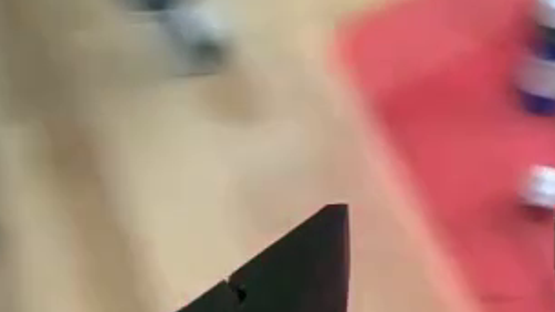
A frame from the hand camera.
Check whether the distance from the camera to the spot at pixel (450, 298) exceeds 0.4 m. no
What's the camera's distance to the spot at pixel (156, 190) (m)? 0.357 m
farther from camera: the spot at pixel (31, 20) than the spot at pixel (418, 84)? yes
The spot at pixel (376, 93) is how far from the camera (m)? 0.346 m
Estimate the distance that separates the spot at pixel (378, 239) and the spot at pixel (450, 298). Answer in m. 0.048 m
